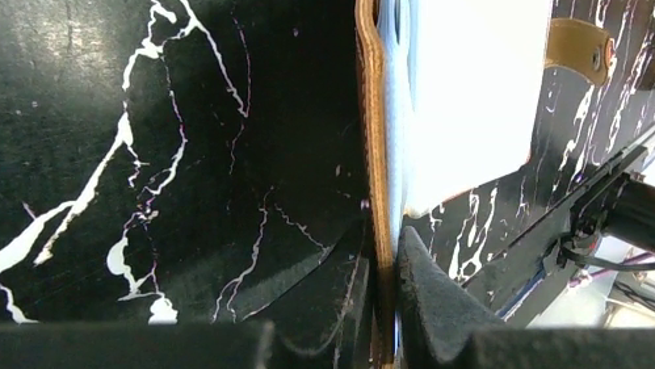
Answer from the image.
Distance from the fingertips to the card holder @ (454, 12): 7 cm.
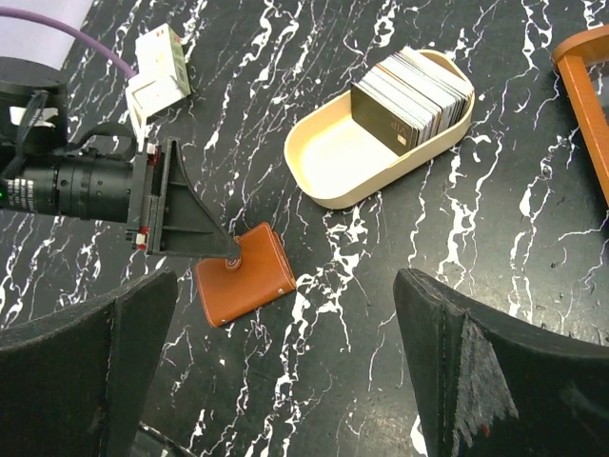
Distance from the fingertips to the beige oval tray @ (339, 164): 28 cm.
